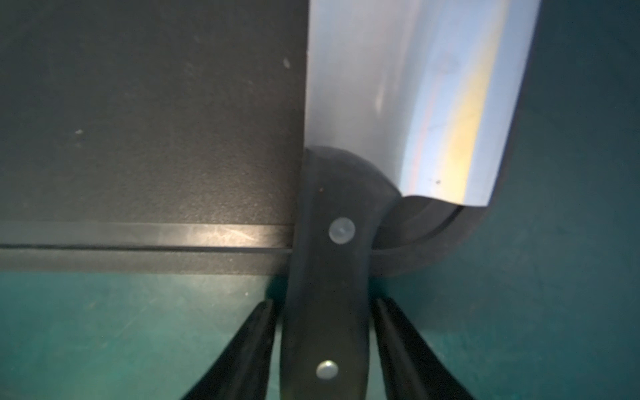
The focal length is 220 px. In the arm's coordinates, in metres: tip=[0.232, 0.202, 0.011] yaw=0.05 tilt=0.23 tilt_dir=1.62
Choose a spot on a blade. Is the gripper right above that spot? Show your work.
Blade: at (416, 67)
Going straight down, the gripper lands at: (329, 325)
Gap right in the picture: about 0.026 m
Gap up in the picture: about 0.092 m
Picture right, in the arm's axes = (cos(yaw), sin(yaw)) = (cos(0.05), sin(0.05)) = (0.999, 0.050)
Picture up, in the arm's axes = (-sin(yaw), cos(yaw)) = (-0.050, 0.999)
Move = gap right * picture right + gap up * picture up = 0.026 * (0.999, 0.050) + 0.092 * (-0.050, 0.999) = (0.021, 0.093) m
Target = tip + move = (0.232, 0.202) + (0.021, 0.093) = (0.253, 0.295) m
Distance to move = sqrt(0.021^2 + 0.093^2) = 0.095 m
Lined up (within 0.02 m)? 0.095 >= 0.02, so no
